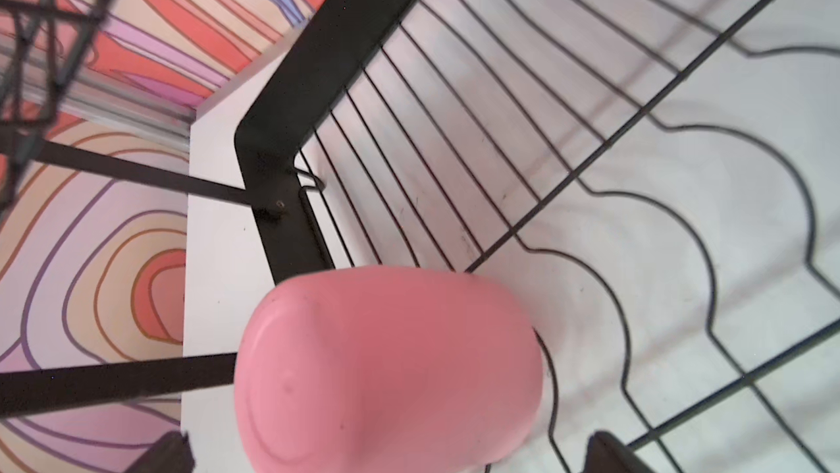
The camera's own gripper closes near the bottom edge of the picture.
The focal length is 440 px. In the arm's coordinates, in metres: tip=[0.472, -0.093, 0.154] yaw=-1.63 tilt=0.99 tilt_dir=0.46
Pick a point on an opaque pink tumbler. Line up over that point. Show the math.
Opaque pink tumbler: at (389, 375)
Where the gripper would land: (553, 423)
Gap right in the image ≈ -0.012 m
Gap up in the image ≈ 0.017 m
Image right, in the arm's axes = (cos(yaw), sin(yaw)) = (cos(-1.63), sin(-1.63)) = (-0.059, -0.998)
Image up, in the arm's axes = (-sin(yaw), cos(yaw)) = (0.998, -0.059)
Move = gap right × image right + gap up × image up = -0.012 × (-0.059, -0.998) + 0.017 × (0.998, -0.059) = (0.018, 0.011) m
Target = tip + move = (0.472, -0.093) + (0.018, 0.011) = (0.490, -0.082) m
Length of the move = √(0.018² + 0.011²) = 0.021 m
Lined up to begin with (within 0.02 m)? 0.021 ≥ 0.02, so no
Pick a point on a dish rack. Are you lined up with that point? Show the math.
Dish rack: at (600, 95)
Where the gripper would land: (553, 423)
Gap right in the image ≈ 0.041 m
Gap up in the image ≈ 0.125 m
Image right, in the arm's axes = (cos(yaw), sin(yaw)) = (cos(-1.63), sin(-1.63)) = (-0.059, -0.998)
Image up, in the arm's axes = (-sin(yaw), cos(yaw)) = (0.998, -0.059)
Move = gap right × image right + gap up × image up = 0.041 × (-0.059, -0.998) + 0.125 × (0.998, -0.059) = (0.122, -0.048) m
Target = tip + move = (0.472, -0.093) + (0.122, -0.048) = (0.594, -0.141) m
Length of the move = √(0.122² + (-0.048)²) = 0.131 m
Lined up (within 0.02 m)? 0.131 ≥ 0.02, so no
